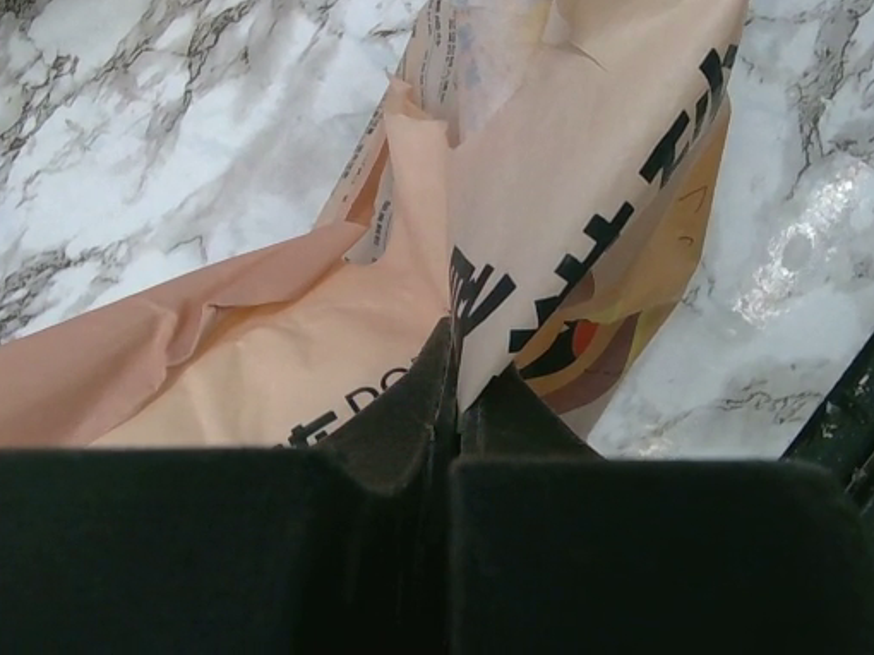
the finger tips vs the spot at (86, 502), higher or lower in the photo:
higher
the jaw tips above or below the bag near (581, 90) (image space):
below
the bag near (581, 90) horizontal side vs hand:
right
